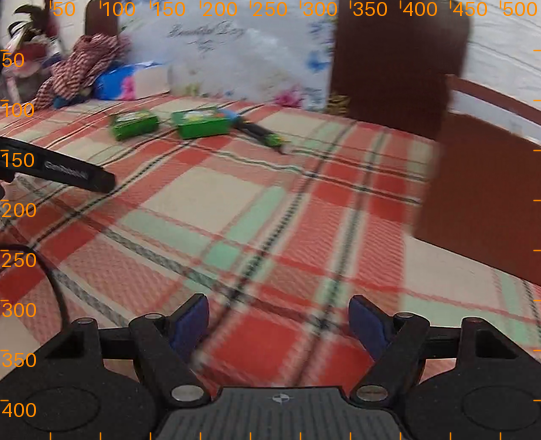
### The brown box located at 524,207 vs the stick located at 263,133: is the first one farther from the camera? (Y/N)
N.

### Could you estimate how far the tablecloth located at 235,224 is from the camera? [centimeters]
22.8 cm.

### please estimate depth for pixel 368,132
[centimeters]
41.0 cm.

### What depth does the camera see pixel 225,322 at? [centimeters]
15.6 cm.

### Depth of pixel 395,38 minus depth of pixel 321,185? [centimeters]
11.2 cm.

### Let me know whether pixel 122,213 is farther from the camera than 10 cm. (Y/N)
Y.

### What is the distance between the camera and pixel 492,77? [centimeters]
37.5 cm.

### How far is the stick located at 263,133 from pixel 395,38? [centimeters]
26.7 cm.

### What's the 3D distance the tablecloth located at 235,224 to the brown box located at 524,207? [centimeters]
21.2 cm.

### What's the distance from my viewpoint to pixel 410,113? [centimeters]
44.3 cm.

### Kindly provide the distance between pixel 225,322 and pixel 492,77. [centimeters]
52.2 cm.

